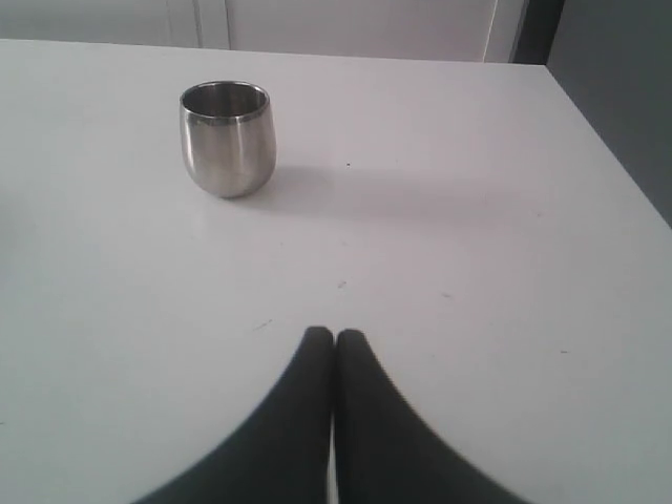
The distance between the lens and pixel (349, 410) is eighty-seven millimetres.
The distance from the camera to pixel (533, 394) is two hundred ninety-five millimetres.
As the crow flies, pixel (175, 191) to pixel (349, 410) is three hundred eighty-three millimetres.
